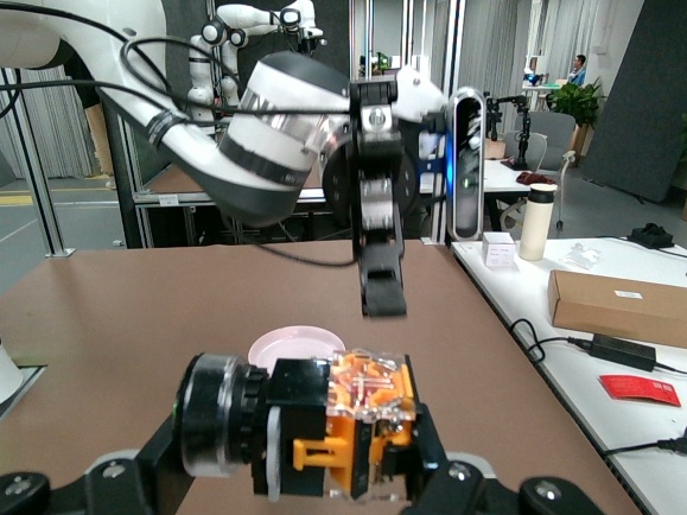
**Which one is deeper in the image, point (122, 494) or point (670, 375)?**
Point (670, 375).

**i need the depth for point (43, 163)**
129.4 centimeters.

**Can you measure point (43, 163) to point (220, 316)?**
75.3 centimeters.

**Distance from point (457, 323) to point (35, 280)?**
108.6 centimeters.

**At what distance from the camera does point (220, 316) appear?**
103.9 centimeters.

